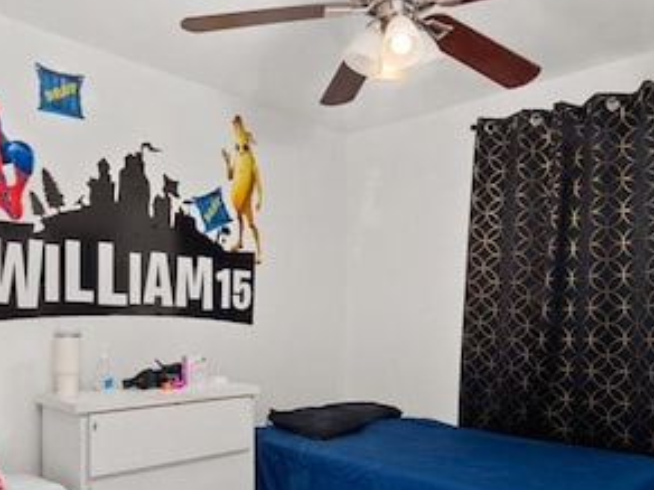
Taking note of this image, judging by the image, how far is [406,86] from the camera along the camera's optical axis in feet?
11.2

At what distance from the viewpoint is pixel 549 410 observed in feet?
9.85

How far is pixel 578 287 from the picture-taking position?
297 centimetres

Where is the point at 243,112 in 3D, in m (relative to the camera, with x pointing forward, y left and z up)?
(3.61, 0.46, 0.72)

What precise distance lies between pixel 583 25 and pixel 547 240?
985mm

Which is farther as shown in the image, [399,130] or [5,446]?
[399,130]

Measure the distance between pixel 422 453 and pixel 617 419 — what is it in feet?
2.96

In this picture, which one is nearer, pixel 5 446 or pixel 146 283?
pixel 5 446

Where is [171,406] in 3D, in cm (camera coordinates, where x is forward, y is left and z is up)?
(258, 64, -67)

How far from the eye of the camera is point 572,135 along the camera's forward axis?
122 inches

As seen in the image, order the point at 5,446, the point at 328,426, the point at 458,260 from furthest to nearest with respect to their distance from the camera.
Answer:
the point at 458,260
the point at 328,426
the point at 5,446

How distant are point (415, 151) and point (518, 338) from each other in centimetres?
132

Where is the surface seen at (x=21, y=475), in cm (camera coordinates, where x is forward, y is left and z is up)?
(248, 121, -92)

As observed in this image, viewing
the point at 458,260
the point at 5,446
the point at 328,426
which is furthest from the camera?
the point at 458,260

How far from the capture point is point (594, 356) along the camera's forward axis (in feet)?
9.45

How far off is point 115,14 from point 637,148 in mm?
2325

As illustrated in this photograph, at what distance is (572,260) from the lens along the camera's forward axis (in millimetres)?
3032

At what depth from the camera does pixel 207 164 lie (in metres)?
3.40

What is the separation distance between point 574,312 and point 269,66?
6.21 ft

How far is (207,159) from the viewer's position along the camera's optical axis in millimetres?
3409

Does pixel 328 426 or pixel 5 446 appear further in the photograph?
pixel 328 426

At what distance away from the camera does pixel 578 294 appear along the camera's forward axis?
2970 mm

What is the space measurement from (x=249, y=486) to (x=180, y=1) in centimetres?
207
